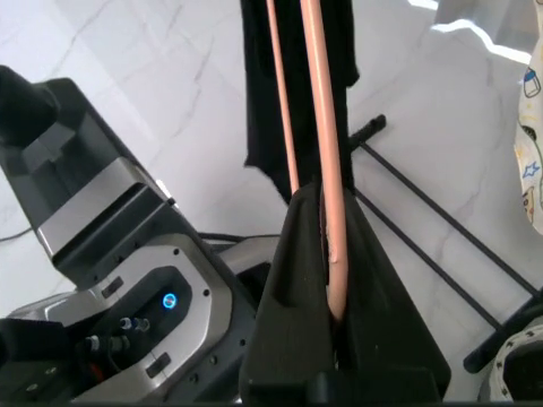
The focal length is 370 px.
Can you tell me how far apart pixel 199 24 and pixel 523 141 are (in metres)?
1.429

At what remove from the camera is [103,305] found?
402mm

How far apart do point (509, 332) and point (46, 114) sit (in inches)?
42.81

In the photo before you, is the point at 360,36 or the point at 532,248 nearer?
the point at 532,248

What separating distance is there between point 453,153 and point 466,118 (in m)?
0.147

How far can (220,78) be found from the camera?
143.5 centimetres

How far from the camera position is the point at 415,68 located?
1.302 m

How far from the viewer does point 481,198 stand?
106.4cm

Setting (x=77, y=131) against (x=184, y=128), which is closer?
(x=77, y=131)

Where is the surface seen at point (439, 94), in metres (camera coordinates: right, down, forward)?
(0.590, -0.382, 1.237)

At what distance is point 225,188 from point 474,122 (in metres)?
0.857

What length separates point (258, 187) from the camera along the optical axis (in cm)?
121.2

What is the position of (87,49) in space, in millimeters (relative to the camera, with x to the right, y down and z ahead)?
(-815, -687, 1648)

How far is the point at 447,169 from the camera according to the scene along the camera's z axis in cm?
112.5

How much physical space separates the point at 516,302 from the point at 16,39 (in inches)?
91.08

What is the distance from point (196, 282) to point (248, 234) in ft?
2.509

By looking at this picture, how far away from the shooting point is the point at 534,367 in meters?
0.786

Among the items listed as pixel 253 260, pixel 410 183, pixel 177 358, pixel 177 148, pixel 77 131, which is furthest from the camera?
pixel 177 148

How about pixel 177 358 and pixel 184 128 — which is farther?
pixel 184 128

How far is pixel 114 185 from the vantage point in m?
0.448

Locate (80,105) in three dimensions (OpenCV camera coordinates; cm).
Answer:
(-26.7, -13.8, 52.2)

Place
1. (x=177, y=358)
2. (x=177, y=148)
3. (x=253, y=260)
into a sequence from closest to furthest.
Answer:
(x=177, y=358) < (x=253, y=260) < (x=177, y=148)

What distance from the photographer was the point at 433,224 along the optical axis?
1063 mm
